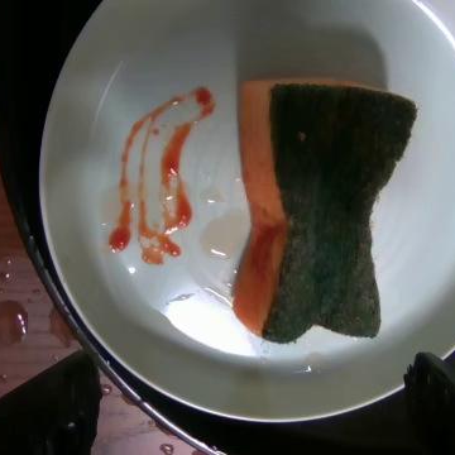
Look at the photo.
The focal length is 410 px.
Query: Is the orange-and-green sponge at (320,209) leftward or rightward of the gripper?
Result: right
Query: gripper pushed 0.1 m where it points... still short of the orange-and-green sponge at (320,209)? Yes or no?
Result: no
